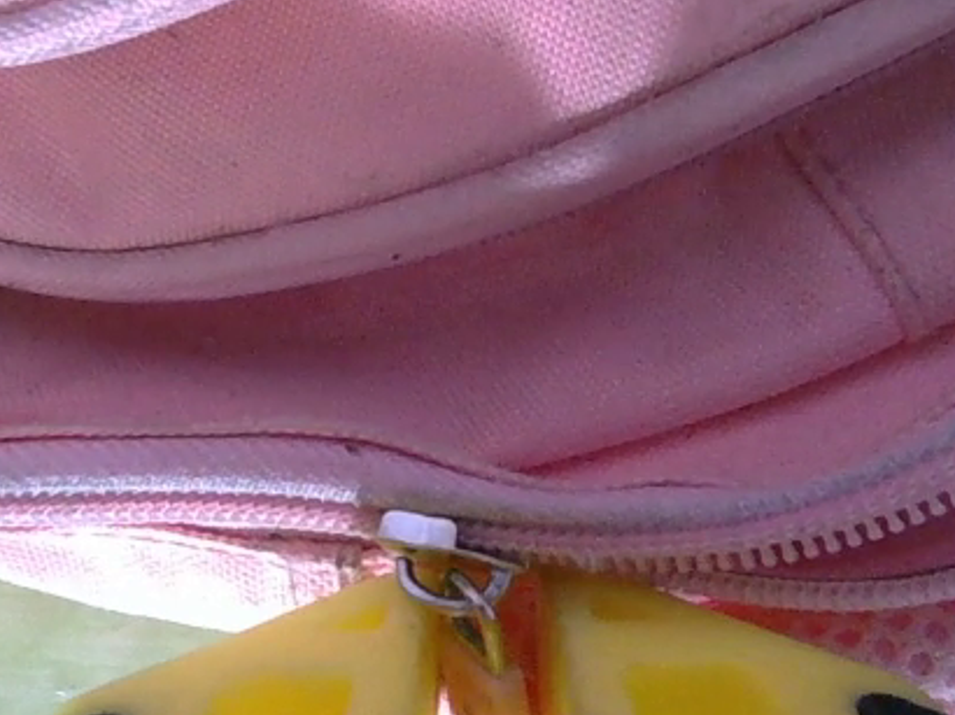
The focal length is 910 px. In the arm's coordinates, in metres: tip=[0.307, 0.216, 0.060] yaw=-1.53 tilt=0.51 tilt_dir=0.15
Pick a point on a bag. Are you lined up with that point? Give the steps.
Bag: pixel (620, 133)
Where the gripper would land: (487, 608)
Error right in the image ≈ 0.015 m
Error up in the image ≈ 0.047 m
Image right, in the arm's axes = (cos(yaw), sin(yaw)) = (cos(-1.53), sin(-1.53)) = (0.041, -0.999)
Image up, in the arm's axes = (-sin(yaw), cos(yaw)) = (0.999, 0.041)
Move = error right * image right + error up * image up = 0.015 * (0.041, -0.999) + 0.047 * (0.999, 0.041) = (0.048, -0.013) m
New position = tip + move = (0.307, 0.216) + (0.048, -0.013) = (0.355, 0.203) m
Distance to move = sqrt(0.048^2 + (-0.013)^2) = 0.050 m
Lined up (within 0.02 m)? 0.050 >= 0.02, so no
